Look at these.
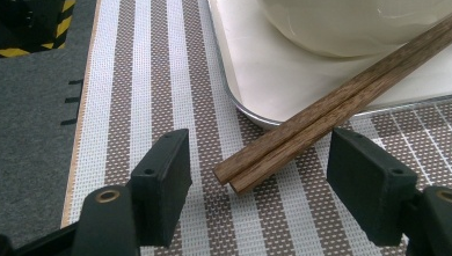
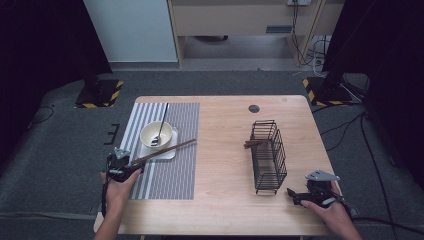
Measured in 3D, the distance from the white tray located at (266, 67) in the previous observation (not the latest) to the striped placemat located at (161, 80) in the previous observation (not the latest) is 61 millimeters.
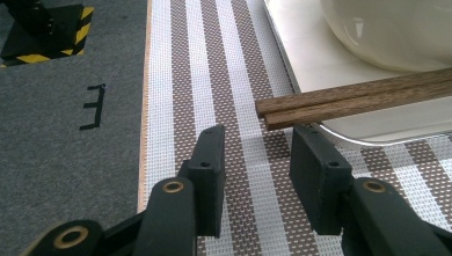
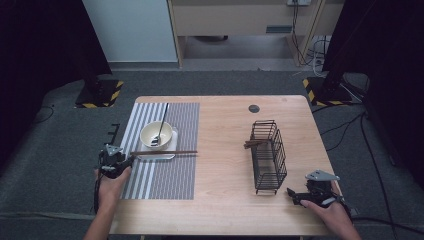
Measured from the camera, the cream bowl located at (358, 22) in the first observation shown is 102 millimeters away.
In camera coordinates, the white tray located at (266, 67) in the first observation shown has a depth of 147 millimeters.
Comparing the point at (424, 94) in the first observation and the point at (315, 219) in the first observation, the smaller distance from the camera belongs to the point at (315, 219) in the first observation.
